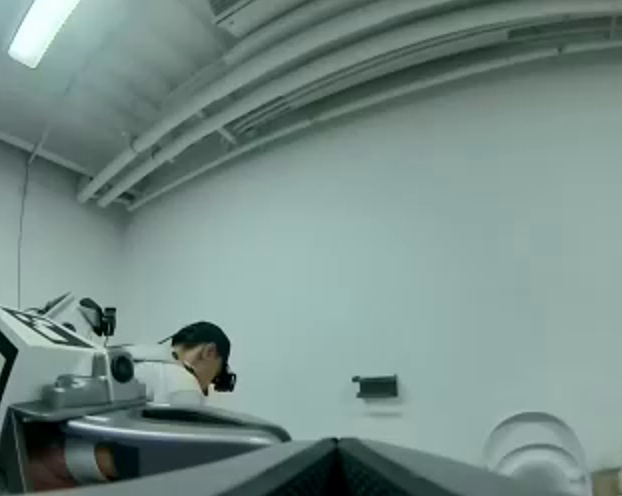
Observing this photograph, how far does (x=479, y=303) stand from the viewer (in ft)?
3.504

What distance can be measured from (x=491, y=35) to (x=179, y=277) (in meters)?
2.308

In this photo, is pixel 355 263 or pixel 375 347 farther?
pixel 355 263

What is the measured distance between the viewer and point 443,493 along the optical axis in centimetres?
5.6

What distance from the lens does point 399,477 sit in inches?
2.67

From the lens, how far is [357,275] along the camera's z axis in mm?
1362

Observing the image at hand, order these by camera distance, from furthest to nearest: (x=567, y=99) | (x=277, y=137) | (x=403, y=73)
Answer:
(x=277, y=137), (x=403, y=73), (x=567, y=99)

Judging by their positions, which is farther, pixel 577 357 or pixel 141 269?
pixel 141 269

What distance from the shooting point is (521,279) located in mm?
1011

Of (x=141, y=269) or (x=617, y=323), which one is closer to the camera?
(x=617, y=323)

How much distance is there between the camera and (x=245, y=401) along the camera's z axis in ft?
4.863

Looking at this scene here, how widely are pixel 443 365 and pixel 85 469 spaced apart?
121.1cm

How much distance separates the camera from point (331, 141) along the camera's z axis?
1.660 m

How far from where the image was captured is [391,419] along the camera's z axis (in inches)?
43.47

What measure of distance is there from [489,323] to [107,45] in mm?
2416

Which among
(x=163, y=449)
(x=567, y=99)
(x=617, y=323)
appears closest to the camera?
(x=163, y=449)

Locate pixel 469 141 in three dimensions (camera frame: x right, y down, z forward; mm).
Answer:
(721, -517, 1271)

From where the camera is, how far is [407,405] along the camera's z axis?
1090 millimetres

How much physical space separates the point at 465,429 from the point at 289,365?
2.810 ft

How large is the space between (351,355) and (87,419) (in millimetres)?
1254

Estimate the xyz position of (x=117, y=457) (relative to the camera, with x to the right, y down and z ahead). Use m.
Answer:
(-0.090, 0.090, 0.105)

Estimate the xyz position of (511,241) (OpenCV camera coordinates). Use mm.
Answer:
(805, -46, 1070)

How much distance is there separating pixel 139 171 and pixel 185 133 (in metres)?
0.540
